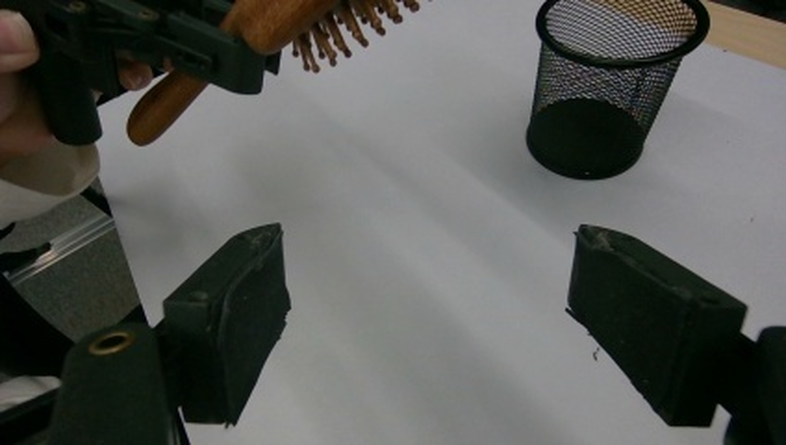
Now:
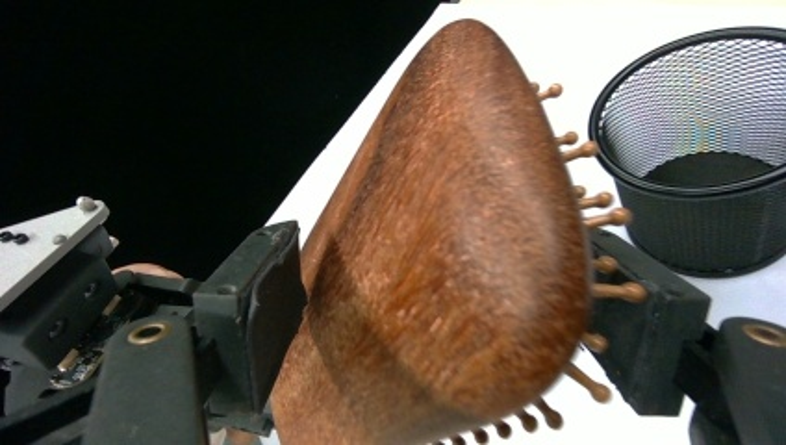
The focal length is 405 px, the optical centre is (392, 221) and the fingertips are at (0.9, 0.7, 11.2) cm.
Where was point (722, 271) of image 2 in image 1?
[583, 173]
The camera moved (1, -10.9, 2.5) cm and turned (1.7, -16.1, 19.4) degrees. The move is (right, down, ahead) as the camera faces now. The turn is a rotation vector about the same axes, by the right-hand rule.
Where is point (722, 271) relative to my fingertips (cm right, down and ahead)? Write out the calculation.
In image 1: (583, 173)
Lens distortion: small
Without the rotation = (583, 173) rotated by (-1.7, 16.1, -19.4) degrees = (711, 84)
Shift in y = 84 - 271 = -187 px
Pixels from centre = 84 - 221 = -137 px
Depth = (focal length * move down - pixels from centre * move ahead) / shift = (405 * (-10.9) - (-137) * 2.5) / (-187) = (-4414.5 - (-342.5)) / (-187) = -4072 / (-187) = 21.8 cm
Right of the camera: about 18.0 cm
Down from the camera: about 2.7 cm
Offset = (right, down, depth) - fingertips = (18.0, 2.7, 21.8) - (0.9, 0.7, 11.2) = (17.1, 2.0, 10.6) cm
Between the fingers? no
